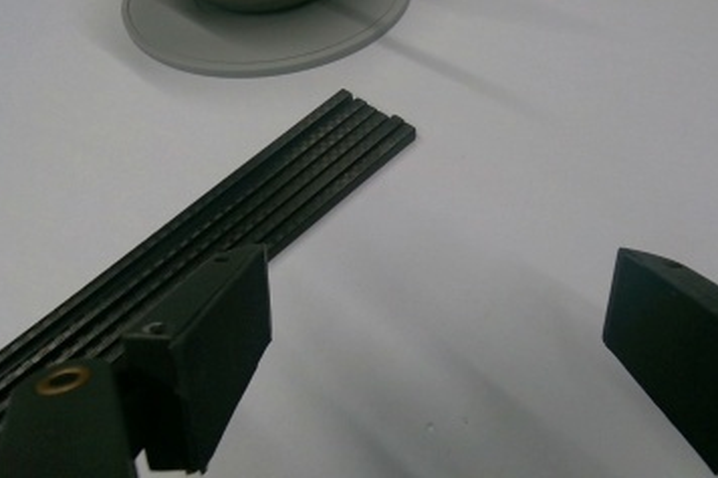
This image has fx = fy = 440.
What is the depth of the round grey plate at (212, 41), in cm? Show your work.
True span ≈ 12.7 cm
Edge pixels: (130, 35), (380, 35)
Span in pixels = 380 − 130 = 250 px
Depth = focal length × true span / span in pixels = 440 × 12.7 / 250 = 22.4 cm
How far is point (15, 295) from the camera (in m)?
0.145
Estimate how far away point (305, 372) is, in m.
0.131
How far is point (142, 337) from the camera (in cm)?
6.0
